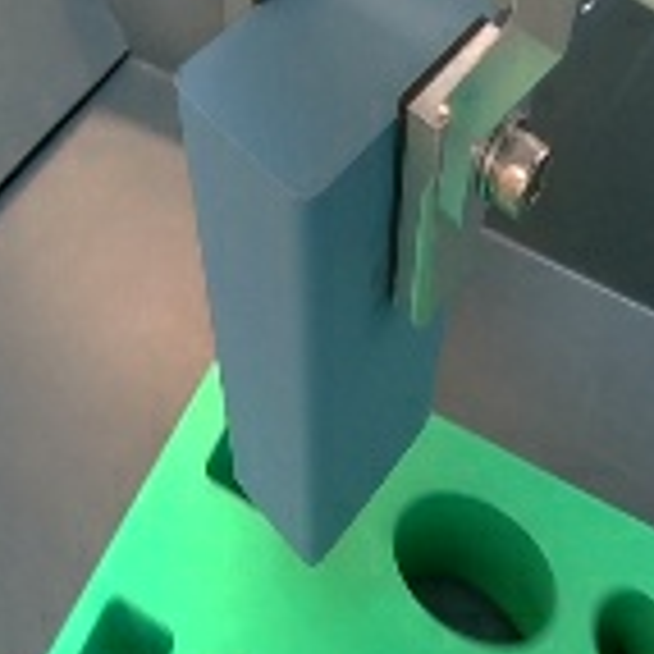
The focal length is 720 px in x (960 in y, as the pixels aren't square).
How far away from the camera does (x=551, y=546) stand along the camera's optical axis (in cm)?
23.9

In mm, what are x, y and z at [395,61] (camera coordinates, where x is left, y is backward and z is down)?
(-11, -120, -33)

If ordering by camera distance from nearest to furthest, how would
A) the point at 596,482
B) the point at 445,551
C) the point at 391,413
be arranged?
the point at 391,413
the point at 445,551
the point at 596,482

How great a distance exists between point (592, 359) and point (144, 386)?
0.213 meters

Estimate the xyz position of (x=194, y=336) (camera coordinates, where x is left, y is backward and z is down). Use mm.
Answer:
(65, -352, 4)

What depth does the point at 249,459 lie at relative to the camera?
17.8 cm

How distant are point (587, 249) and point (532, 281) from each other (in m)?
0.029

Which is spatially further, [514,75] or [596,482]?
[596,482]

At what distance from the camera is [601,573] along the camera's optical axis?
0.768 feet

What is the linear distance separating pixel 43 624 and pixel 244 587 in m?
0.101

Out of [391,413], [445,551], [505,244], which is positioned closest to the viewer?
[391,413]

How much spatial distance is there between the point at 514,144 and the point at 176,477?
17.9cm

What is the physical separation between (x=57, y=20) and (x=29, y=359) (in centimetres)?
17.7

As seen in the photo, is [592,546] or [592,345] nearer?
[592,546]

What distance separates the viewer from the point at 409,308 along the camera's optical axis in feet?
0.445

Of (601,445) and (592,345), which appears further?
(592,345)

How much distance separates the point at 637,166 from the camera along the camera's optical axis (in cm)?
32.9

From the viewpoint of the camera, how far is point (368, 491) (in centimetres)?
18.8

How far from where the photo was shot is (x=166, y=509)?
0.251 m

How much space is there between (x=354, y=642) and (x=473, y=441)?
2.83 inches

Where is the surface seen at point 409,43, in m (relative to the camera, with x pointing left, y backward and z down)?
(-0.014, -0.122, -0.036)

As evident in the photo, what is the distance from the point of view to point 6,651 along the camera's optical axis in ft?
0.909

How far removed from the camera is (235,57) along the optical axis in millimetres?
122
